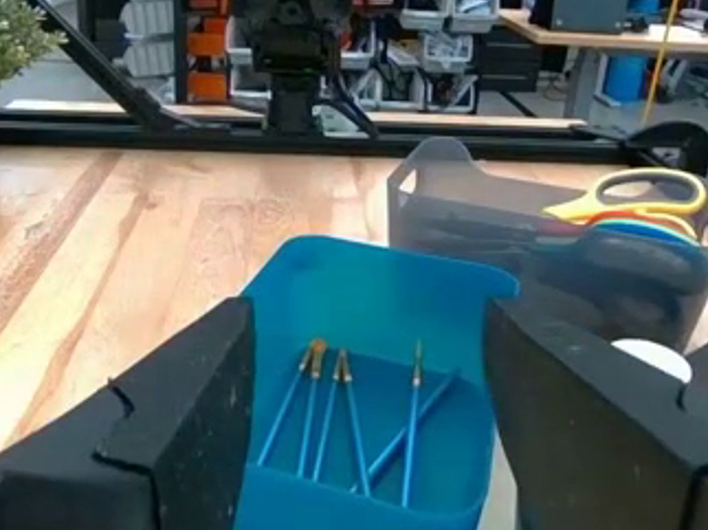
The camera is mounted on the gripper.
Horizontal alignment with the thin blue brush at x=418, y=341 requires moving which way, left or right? Relative to my fingers, the thin blue brush at x=418, y=341 is on my right.
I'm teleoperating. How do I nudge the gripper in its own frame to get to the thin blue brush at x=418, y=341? Using the gripper's own axes, the move from the fingertips to the thin blue brush at x=418, y=341 is 6.0 cm to the right, 17.0 cm down and 26.6 cm forward.
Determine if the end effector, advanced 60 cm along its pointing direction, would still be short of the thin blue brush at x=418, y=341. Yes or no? no
